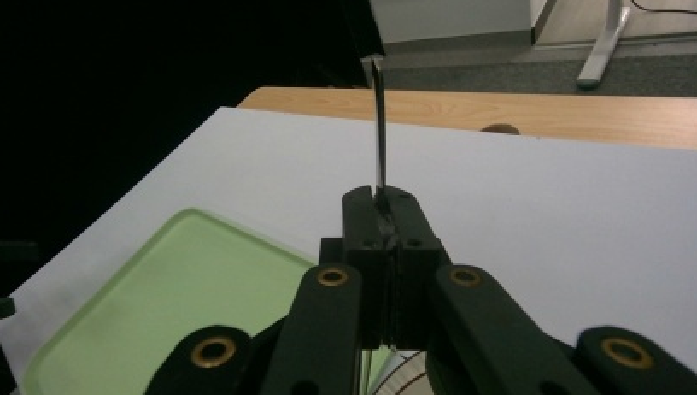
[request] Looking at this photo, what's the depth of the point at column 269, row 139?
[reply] 0.586 m
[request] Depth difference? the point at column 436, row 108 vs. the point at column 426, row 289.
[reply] 0.439 m
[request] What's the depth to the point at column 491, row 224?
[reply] 0.337 m
